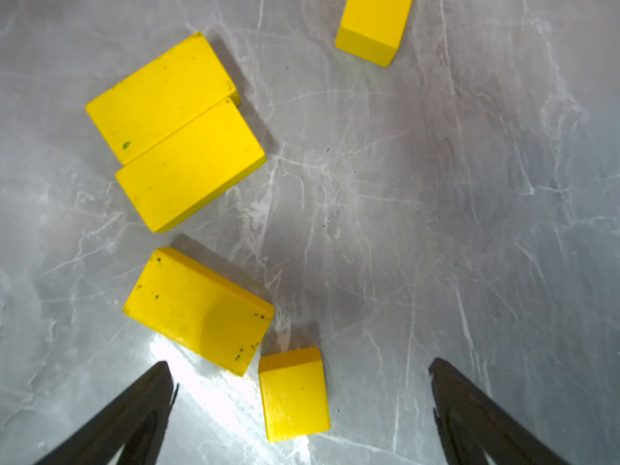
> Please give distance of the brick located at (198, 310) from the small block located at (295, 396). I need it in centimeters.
I get 5.8 cm.
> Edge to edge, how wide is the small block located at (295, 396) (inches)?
My estimate is 1.2 in.
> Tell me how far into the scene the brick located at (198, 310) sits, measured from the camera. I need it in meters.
0.116 m.
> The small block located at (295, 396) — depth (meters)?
About 0.120 m from the camera.
